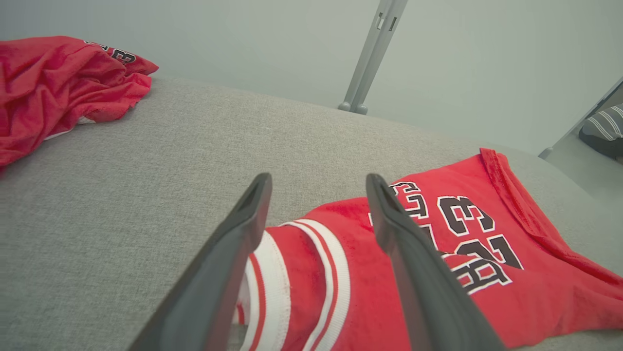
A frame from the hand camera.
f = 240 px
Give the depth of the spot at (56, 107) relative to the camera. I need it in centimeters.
Around 19.7 cm

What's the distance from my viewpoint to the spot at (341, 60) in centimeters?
Around 65.8 cm

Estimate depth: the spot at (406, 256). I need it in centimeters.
Around 7.3 cm

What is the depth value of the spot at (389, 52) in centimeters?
Around 66.6 cm

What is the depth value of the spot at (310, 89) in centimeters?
Around 70.5 cm

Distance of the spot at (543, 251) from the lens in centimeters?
Around 23.6 cm

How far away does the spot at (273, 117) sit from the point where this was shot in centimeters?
Around 33.0 cm

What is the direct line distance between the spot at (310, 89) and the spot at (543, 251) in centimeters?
Around 61.9 cm

